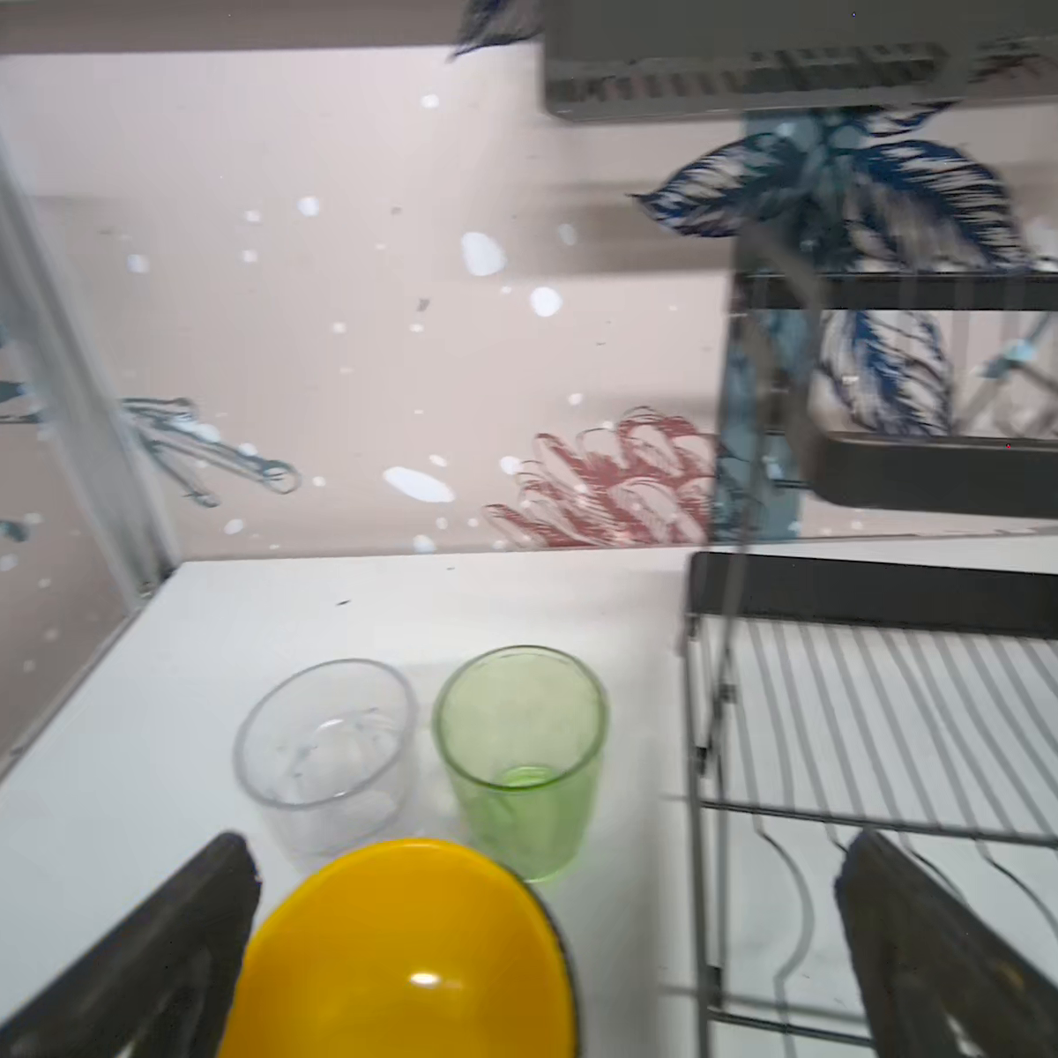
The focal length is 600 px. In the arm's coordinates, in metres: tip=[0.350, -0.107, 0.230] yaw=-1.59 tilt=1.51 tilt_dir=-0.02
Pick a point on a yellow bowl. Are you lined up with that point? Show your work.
Yellow bowl: at (405, 953)
Spot straight below the gripper: below the picture
Gap right in the picture ≈ -0.051 m
Gap up in the picture ≈ 0.057 m
Picture right, in the arm's axes = (cos(yaw), sin(yaw)) = (cos(-1.59), sin(-1.59)) = (-0.019, -1.000)
Picture up, in the arm's axes = (-sin(yaw), cos(yaw)) = (1.000, -0.019)
Move = gap right × picture right + gap up × picture up = -0.051 × (-0.019, -1.000) + 0.057 × (1.000, -0.019) = (0.058, 0.050) m
Target = tip + move = (0.350, -0.107) + (0.058, 0.050) = (0.408, -0.057) m
Length of the move = √(0.058² + 0.050²) = 0.077 m
Lined up (within 0.02 m)? 0.077 ≥ 0.02, so no
